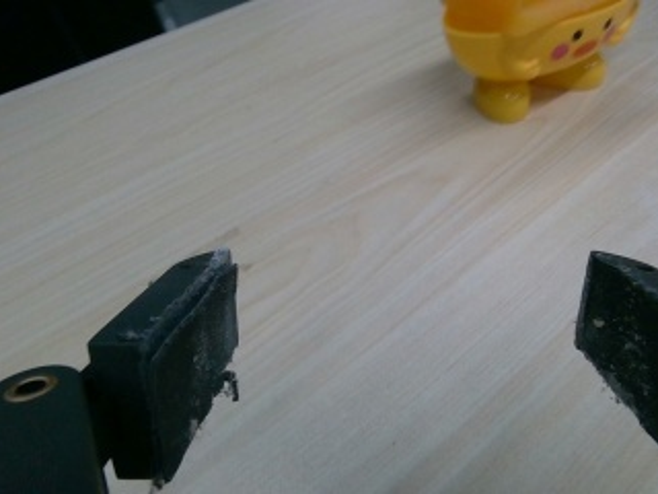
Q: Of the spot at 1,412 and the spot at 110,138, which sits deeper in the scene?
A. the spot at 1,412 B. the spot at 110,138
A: B. the spot at 110,138
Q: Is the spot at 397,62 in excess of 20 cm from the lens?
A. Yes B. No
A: A. Yes
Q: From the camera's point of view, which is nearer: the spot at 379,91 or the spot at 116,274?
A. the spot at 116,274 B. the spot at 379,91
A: A. the spot at 116,274
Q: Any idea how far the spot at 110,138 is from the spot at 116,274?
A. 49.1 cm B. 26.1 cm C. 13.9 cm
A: C. 13.9 cm
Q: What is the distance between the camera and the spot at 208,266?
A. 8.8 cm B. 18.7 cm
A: A. 8.8 cm
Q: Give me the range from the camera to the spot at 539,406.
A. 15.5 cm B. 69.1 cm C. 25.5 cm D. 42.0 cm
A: A. 15.5 cm
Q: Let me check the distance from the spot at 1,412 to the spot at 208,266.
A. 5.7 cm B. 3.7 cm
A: B. 3.7 cm
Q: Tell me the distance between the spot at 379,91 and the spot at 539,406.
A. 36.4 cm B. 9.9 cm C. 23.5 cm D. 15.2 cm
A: C. 23.5 cm
